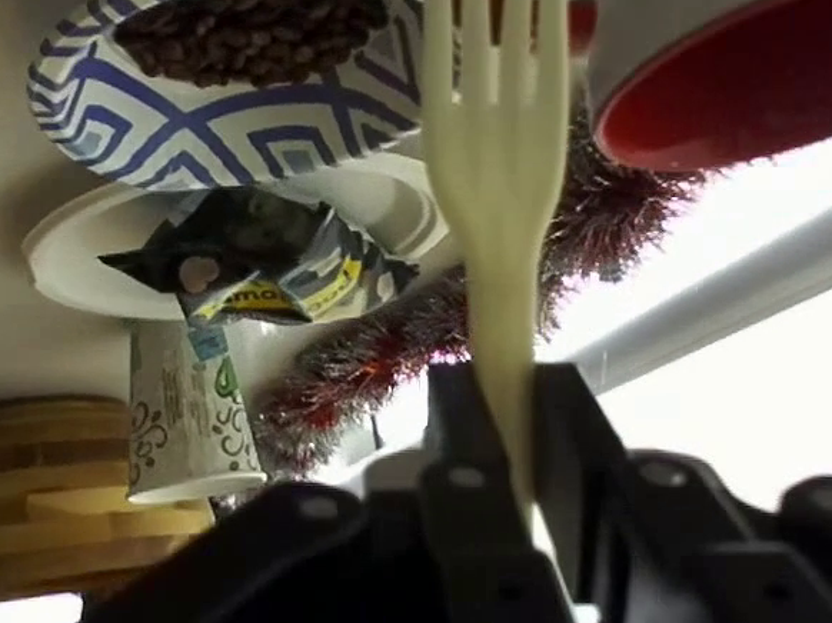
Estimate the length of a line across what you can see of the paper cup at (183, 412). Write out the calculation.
True size ~ 7.1 cm
Edges: (130, 412), (245, 412)
Size in pixels = 245 - 130 = 115 px
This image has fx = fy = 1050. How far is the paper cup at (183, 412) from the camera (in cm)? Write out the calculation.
Distance = focal length * true size / size in pixels = 1050 * 7.1 / 115 = 64.8 cm
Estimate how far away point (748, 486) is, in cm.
66.7
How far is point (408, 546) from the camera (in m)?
0.122
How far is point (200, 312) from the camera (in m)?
0.516
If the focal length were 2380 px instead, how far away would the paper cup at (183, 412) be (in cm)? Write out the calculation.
Distance = focal length * true size / size in pixels = 2380 * 7.1 / 115 = 146.9 cm
